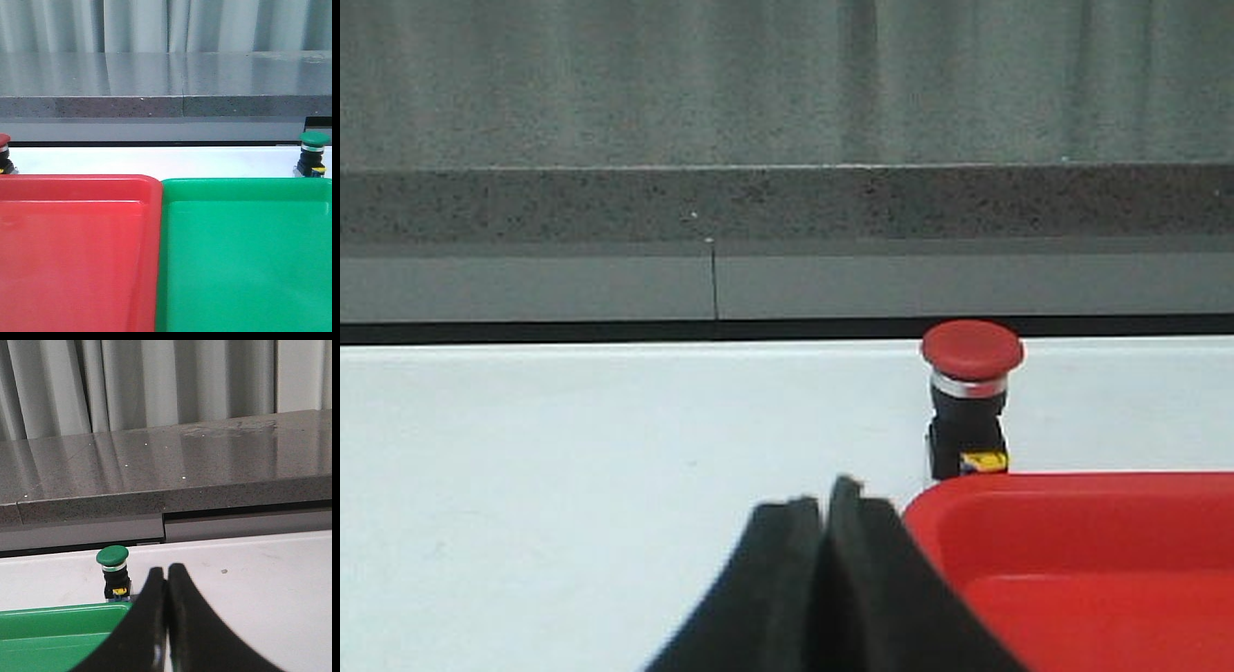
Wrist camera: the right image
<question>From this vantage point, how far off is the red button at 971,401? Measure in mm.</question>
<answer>393 millimetres</answer>
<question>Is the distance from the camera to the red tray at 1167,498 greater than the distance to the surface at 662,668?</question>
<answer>yes</answer>
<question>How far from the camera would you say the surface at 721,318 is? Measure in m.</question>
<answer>0.576 metres</answer>
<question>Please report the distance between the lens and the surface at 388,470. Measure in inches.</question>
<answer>18.4 inches</answer>
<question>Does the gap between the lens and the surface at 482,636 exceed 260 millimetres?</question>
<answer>yes</answer>
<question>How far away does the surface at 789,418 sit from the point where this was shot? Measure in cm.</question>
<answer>49.8 centimetres</answer>
